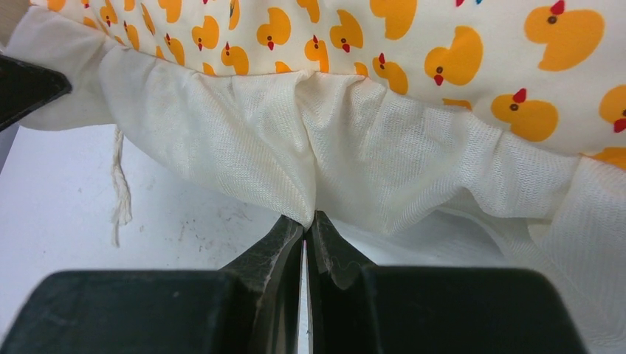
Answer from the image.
| the point at (140, 39) distance from viewpoint (centimetres) | 18 |
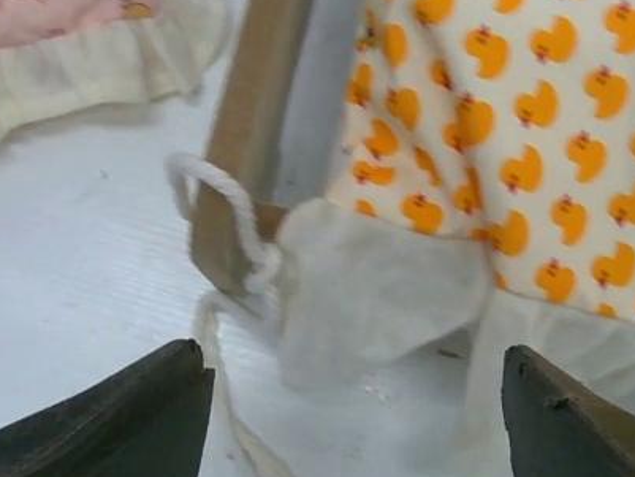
| the point at (266, 400) distance from viewpoint (centimetres) | 35 |
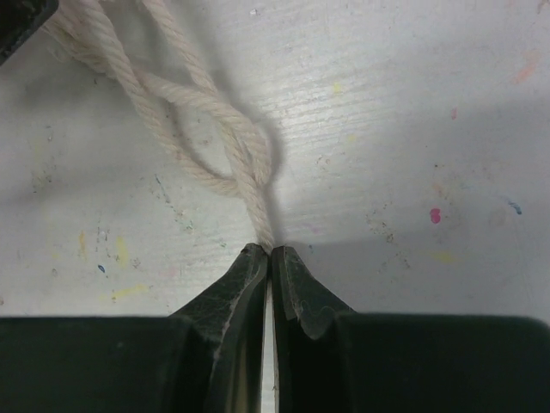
| the point at (400, 198) distance from viewpoint (centimetres) | 14 |
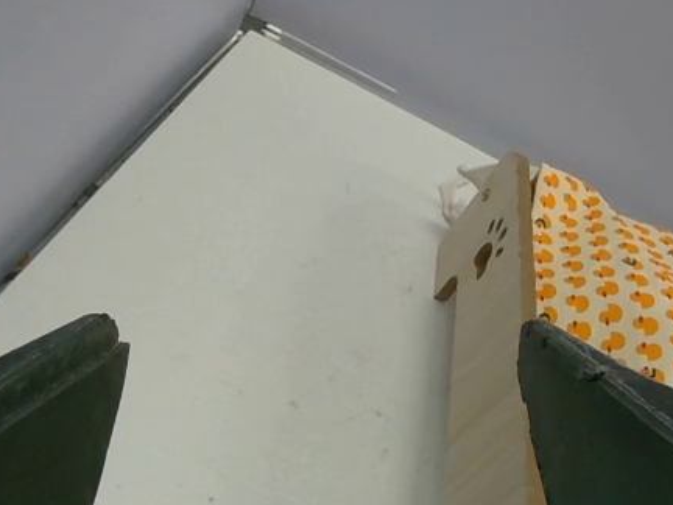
| the point at (608, 81) distance from viewpoint (centimetres) | 79 |
